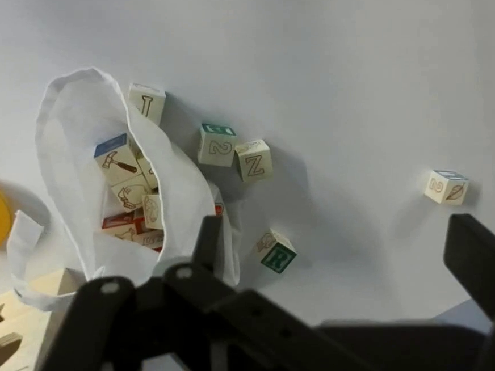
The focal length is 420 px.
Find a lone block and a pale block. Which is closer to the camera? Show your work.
Lone block: pixel (445, 187), depth ~ 44.9 cm
Pale block: pixel (254, 160), depth ~ 38.6 cm
Comparison: 38.6 < 44.9
Answer: pale block
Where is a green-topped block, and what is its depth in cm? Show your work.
Pixel: (217, 144)
Endpoints: (215, 165), (219, 125)
Size in pixels = sqrt((219 - 215)**2 + (165 - 125)**2) = 40 px
Real size ~ 3.7 cm
Distance from the camera = focal length * real size / size in pixels = 420 * 3.7 / 40 = 38.9 cm
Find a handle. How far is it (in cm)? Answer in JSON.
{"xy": [21, 236], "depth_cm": 38.2}
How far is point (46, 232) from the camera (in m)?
0.399
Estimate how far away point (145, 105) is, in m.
0.349
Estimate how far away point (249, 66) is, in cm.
38.1
